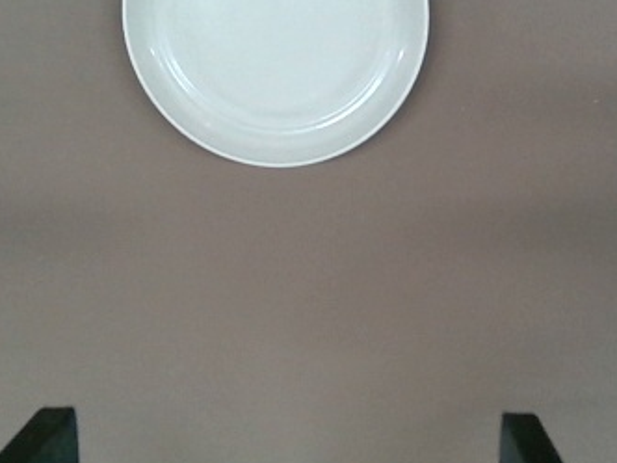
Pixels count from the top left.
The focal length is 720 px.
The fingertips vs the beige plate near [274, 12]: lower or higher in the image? lower
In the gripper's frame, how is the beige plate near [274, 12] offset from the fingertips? left: 3.2 centimeters; up: 12.5 centimeters; forward: 33.6 centimeters
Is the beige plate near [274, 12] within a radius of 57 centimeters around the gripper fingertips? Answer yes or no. yes
